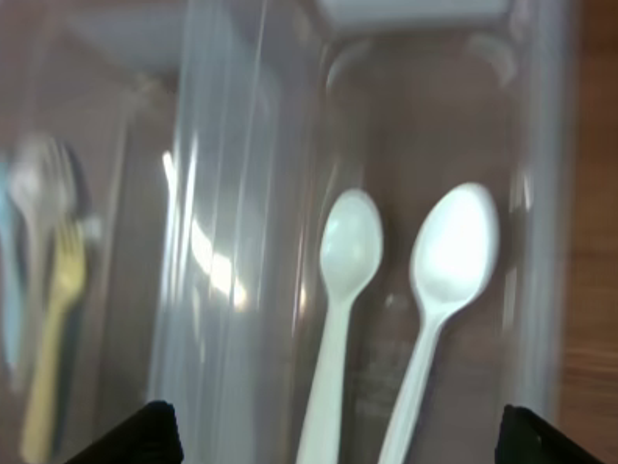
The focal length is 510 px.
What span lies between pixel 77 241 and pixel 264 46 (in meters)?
0.176

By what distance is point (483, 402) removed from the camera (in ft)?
0.799

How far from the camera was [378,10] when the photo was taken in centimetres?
26.4

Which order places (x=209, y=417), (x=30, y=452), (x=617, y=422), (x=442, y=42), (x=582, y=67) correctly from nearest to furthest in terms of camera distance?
(x=617, y=422) → (x=582, y=67) → (x=442, y=42) → (x=209, y=417) → (x=30, y=452)

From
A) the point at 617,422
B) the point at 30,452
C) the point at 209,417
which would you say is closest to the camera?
the point at 617,422

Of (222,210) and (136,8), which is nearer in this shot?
(222,210)

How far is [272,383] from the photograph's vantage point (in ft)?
0.929

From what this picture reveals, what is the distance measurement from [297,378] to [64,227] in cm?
19.1

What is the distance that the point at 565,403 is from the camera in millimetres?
231

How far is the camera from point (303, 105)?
296mm

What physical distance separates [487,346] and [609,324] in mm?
57

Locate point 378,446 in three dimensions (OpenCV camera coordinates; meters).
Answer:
(0.036, 0.111, 0.258)

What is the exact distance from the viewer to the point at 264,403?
284 mm

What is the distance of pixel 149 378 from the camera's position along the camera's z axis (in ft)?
1.024

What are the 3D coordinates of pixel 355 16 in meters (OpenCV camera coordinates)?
(0.026, -0.118, 0.278)

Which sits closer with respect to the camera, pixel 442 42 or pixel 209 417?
pixel 442 42

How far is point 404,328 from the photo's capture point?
26.1 centimetres

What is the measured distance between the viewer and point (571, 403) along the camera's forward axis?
0.753 ft

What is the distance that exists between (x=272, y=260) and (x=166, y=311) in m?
0.077

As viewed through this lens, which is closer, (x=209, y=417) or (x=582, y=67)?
(x=582, y=67)

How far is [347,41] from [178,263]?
0.165m

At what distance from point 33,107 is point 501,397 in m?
0.360

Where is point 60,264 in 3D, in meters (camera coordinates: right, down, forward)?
(-0.164, 0.022, 0.343)
